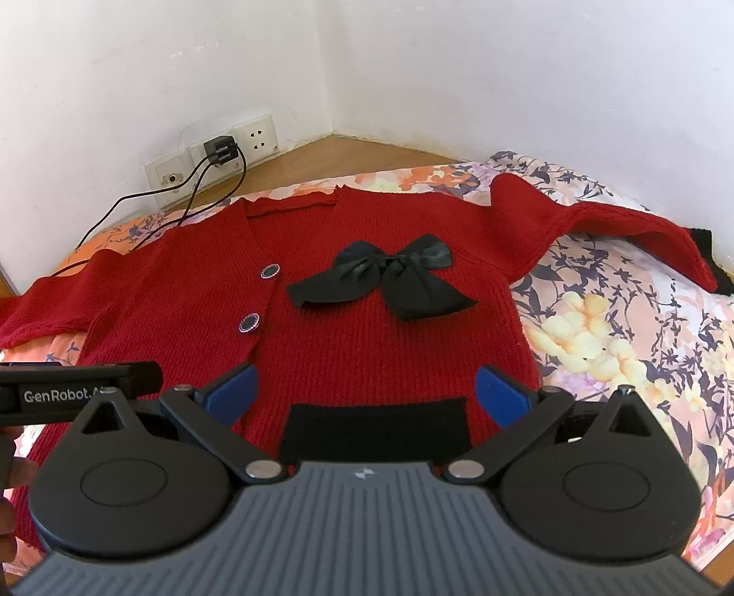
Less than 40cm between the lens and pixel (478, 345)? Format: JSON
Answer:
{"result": true}
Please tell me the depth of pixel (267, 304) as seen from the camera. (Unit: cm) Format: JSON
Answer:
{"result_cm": 31.0}
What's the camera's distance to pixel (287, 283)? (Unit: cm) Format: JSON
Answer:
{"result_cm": 33.3}
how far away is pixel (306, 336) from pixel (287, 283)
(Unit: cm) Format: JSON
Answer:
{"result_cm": 7.7}
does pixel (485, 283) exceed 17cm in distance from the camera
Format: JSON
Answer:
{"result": true}
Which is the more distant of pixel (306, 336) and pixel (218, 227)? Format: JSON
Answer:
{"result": "pixel (218, 227)"}
